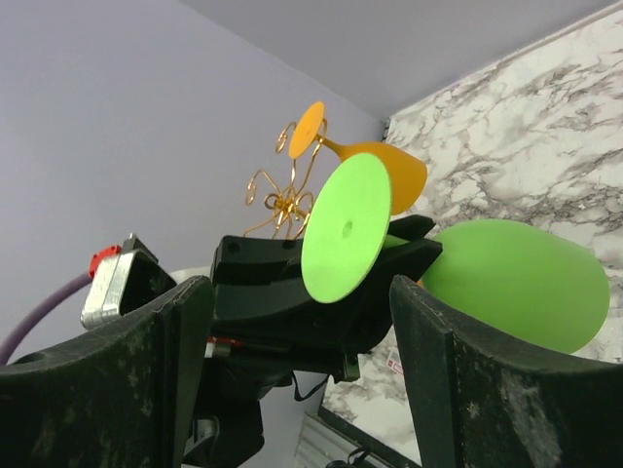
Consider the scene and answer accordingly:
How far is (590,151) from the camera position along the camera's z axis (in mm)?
513

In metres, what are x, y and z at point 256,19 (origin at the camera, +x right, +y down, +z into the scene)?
(-0.118, -0.439, 0.766)

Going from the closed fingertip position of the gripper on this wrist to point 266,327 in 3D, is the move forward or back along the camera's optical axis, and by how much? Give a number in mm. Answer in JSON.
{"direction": "forward", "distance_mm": 57}

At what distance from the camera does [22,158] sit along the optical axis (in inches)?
24.14

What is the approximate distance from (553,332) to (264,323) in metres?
0.157

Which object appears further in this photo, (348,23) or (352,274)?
(348,23)

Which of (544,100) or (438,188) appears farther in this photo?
(438,188)

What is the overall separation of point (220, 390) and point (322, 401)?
0.585 meters

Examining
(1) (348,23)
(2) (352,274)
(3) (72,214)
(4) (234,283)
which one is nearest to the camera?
(2) (352,274)

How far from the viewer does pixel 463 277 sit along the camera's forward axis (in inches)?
8.02

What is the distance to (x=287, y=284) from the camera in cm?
20.9

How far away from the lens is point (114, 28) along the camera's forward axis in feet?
2.286

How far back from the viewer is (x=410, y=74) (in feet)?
2.685

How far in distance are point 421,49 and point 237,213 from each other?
0.490m

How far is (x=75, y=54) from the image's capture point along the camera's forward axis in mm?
662

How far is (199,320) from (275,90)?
0.815 m

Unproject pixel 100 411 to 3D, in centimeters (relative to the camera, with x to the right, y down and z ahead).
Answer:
(-4.1, 3.3, 7.2)

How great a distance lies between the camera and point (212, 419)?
11.62 inches

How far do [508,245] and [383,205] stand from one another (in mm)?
89

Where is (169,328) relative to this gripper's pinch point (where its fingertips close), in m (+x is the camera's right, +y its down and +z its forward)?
(-0.034, 0.006, -0.045)

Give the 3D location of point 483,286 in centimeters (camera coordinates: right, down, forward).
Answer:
(8.9, 2.6, 20.1)

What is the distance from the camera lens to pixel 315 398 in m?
0.849

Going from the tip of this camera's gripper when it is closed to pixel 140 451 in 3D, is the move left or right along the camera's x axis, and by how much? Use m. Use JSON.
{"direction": "left", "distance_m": 0.035}

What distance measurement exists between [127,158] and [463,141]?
2.055 feet

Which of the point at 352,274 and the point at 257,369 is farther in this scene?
the point at 257,369

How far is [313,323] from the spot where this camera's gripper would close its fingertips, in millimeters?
75

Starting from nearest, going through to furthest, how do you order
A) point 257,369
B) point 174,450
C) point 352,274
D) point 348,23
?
1. point 174,450
2. point 352,274
3. point 257,369
4. point 348,23
